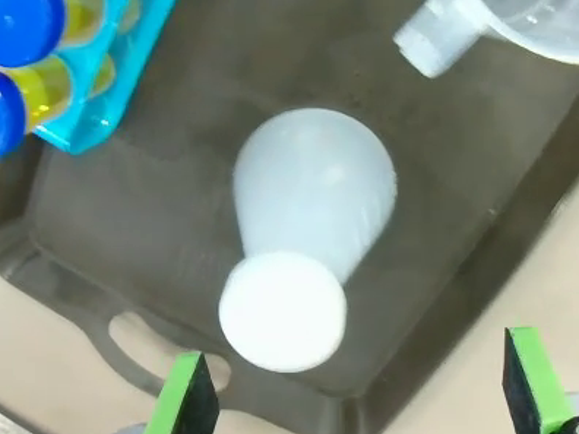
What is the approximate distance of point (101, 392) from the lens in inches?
14.78

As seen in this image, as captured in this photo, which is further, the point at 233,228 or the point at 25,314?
the point at 25,314

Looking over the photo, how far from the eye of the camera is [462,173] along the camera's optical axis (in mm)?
275

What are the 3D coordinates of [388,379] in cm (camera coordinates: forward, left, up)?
(32.3, -6.2, -10.3)

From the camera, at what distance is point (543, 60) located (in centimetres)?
24.7

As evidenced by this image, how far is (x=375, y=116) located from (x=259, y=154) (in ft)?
0.22

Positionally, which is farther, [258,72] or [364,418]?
[364,418]

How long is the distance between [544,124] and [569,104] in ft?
0.06

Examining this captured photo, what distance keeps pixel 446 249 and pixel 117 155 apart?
197 millimetres

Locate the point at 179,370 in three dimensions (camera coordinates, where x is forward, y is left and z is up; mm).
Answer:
(132, 29, -40)

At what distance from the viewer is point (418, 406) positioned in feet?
1.13

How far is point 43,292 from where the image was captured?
12.42 inches

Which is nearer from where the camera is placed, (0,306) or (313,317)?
(313,317)

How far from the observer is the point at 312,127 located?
253 mm

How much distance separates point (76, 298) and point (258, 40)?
0.648 feet

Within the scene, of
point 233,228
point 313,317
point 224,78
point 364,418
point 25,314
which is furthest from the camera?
point 25,314

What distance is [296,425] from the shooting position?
0.33 m

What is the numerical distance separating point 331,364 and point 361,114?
16.1 centimetres

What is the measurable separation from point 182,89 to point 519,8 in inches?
7.19

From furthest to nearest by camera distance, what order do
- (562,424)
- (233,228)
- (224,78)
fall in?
(233,228)
(224,78)
(562,424)

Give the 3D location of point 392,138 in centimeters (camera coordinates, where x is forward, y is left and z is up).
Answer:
(27.3, -5.4, 4.1)

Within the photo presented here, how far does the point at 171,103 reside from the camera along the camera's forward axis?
280mm

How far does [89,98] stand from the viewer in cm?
23.2
